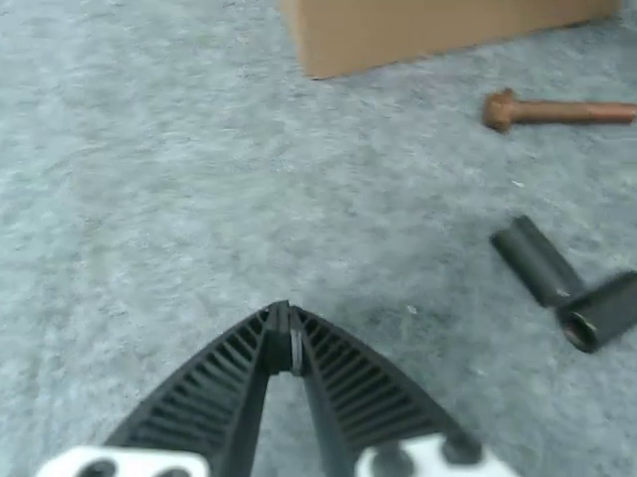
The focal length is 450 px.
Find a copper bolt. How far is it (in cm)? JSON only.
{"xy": [503, 111], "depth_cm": 21.2}
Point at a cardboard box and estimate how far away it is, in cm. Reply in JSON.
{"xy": [343, 37], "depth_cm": 23.1}
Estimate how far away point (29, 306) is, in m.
0.189
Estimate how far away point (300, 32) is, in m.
0.228
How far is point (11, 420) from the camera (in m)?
0.168
